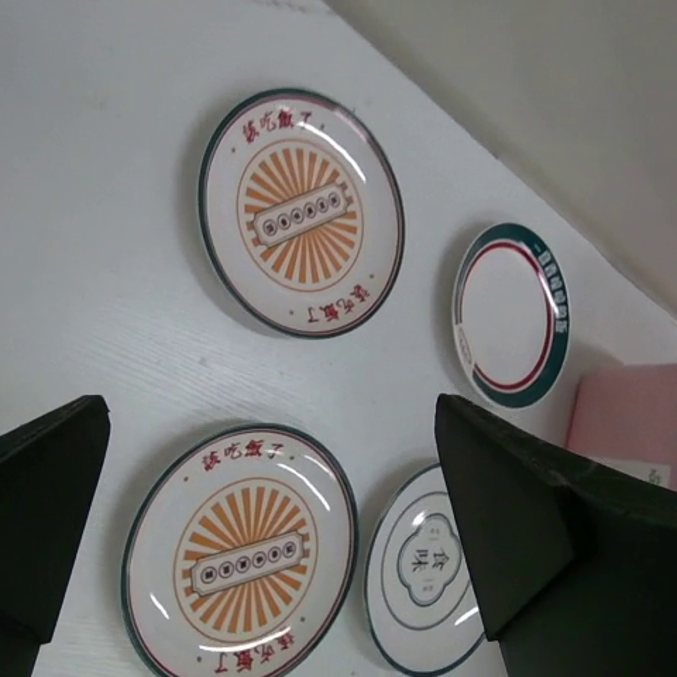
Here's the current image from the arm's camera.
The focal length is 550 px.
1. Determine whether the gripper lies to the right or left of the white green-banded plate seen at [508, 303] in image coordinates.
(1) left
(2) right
1
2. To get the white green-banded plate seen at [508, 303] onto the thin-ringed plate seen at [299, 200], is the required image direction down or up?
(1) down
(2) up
2
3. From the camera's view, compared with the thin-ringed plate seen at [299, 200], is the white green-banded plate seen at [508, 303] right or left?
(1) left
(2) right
2
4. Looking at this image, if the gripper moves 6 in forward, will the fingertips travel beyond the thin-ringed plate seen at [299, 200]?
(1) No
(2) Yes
1
